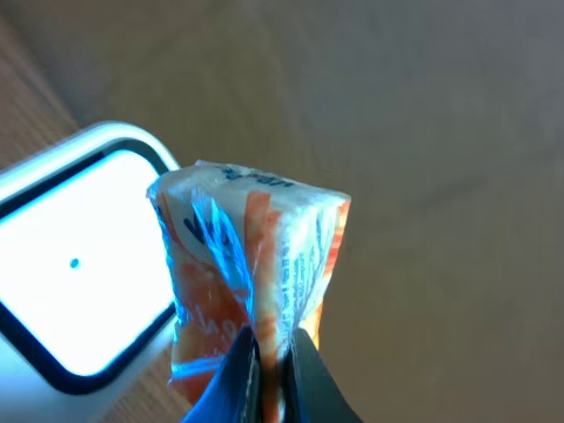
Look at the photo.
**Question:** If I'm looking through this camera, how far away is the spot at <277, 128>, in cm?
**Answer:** Somewhere near 22.7 centimetres.

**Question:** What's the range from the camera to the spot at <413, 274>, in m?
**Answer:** Looks like 0.243 metres.

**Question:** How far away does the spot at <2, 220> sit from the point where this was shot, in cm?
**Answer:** It's about 12.3 centimetres away.

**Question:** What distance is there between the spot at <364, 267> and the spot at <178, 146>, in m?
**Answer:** It's about 0.146 metres.

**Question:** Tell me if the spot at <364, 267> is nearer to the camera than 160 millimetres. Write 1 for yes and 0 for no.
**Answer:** 0

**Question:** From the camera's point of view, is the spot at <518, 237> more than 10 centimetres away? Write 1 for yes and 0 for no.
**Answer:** 1

